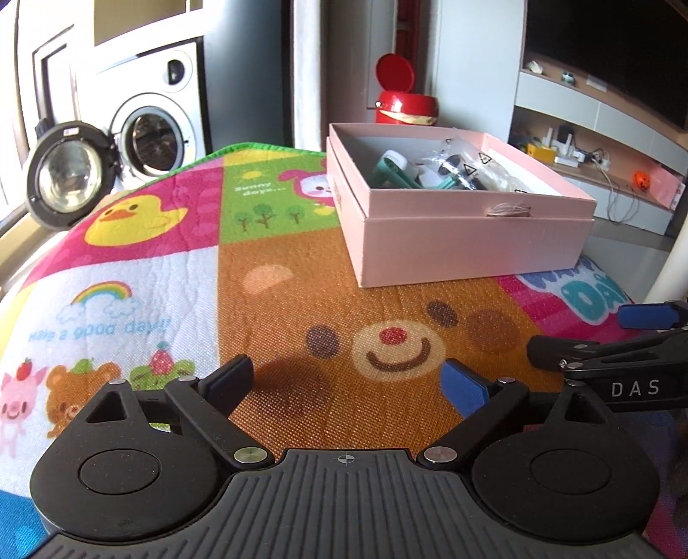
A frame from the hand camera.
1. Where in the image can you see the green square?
253,189
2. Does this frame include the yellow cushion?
No.
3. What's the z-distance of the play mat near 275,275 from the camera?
0.221 meters.
